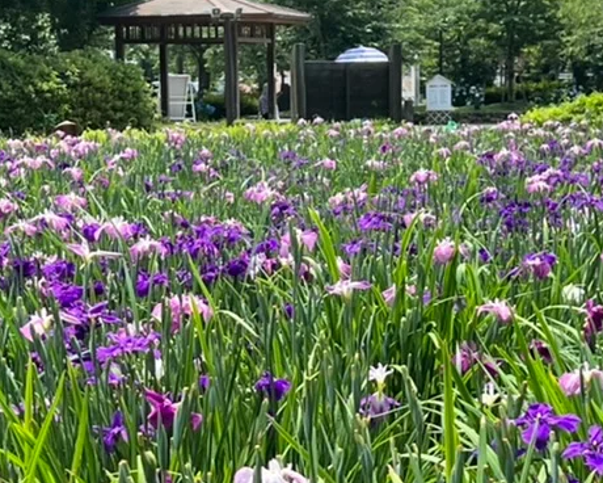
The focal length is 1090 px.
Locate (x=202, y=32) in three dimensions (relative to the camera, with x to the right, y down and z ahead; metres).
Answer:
(-2.10, -4.44, 23.04)

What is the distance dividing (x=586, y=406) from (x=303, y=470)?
0.42m

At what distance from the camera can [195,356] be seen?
1.96m

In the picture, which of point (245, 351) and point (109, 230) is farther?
point (109, 230)

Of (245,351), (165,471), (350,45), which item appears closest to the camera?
(165,471)

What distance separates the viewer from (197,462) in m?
1.59

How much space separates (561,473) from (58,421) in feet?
2.61

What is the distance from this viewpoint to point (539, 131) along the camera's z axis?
6.82 m

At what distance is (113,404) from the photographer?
1742 mm

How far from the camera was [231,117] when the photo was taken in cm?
1650

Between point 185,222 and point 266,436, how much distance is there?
135cm

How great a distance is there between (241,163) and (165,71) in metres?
19.7

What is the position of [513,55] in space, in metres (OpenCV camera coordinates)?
(7.14, -6.25, 36.65)

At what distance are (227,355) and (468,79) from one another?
3865 cm

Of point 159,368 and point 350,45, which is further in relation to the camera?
point 350,45

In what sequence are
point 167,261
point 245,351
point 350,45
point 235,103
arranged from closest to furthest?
1. point 245,351
2. point 167,261
3. point 235,103
4. point 350,45

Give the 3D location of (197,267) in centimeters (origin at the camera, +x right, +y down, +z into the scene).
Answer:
(-24, 6, 256)

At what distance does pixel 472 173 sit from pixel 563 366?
2303 mm

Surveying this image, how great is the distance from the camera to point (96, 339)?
2069mm

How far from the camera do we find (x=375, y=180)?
431 cm

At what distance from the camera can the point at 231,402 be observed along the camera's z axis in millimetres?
1726

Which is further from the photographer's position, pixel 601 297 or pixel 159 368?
pixel 601 297

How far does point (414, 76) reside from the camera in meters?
35.4
